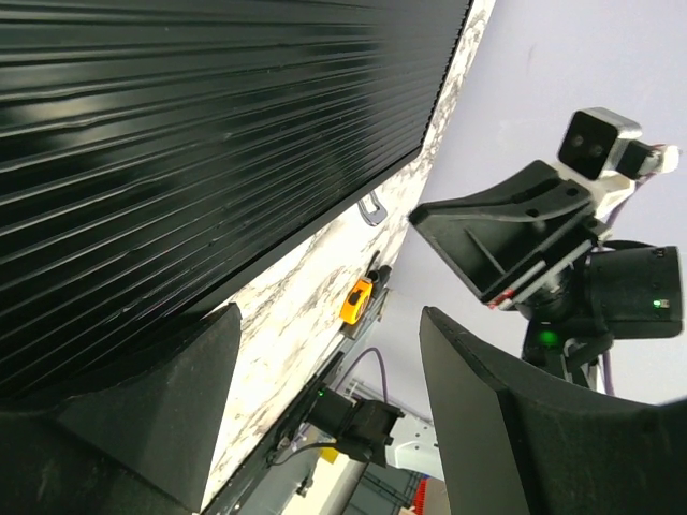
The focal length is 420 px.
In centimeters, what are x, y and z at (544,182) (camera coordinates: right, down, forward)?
(13.8, -5.5, 29.1)

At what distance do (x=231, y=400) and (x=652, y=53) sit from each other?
65.8cm

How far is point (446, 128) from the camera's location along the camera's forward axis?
2.199 feet

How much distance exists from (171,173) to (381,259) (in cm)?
61.0

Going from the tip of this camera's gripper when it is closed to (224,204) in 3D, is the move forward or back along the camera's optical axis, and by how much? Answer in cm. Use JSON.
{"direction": "back", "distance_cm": 3.5}

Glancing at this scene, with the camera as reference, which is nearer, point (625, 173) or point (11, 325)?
point (11, 325)

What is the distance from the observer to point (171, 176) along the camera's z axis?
0.308 ft

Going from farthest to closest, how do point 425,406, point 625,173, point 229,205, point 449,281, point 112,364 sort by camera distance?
point 425,406, point 449,281, point 625,173, point 229,205, point 112,364

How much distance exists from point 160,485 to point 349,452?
0.581 meters

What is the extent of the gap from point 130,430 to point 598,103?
69.9cm

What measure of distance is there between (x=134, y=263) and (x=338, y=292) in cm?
44.4

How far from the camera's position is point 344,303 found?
593 mm

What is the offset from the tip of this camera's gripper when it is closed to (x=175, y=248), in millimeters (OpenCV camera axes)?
(-36, -22, -45)

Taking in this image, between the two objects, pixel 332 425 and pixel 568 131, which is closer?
pixel 568 131

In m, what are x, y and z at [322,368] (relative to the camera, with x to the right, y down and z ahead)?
(-0.038, 0.169, 0.673)

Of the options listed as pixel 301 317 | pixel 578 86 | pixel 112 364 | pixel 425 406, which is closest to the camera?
pixel 112 364

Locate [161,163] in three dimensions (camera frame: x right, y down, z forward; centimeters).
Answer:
(-4.0, -2.1, 9.0)

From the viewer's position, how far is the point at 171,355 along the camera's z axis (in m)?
0.096

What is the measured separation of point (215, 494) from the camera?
18.05 inches

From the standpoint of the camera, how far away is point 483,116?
0.665 m

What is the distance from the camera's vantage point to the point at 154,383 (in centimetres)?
8.4

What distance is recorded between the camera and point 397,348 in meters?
0.956

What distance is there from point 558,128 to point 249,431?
599 millimetres

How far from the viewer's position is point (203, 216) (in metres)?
0.109

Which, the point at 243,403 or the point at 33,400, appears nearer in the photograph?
the point at 33,400

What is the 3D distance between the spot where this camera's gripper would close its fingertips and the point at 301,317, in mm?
298

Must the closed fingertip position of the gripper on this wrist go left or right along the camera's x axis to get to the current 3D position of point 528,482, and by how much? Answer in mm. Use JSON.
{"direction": "right", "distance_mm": 34}
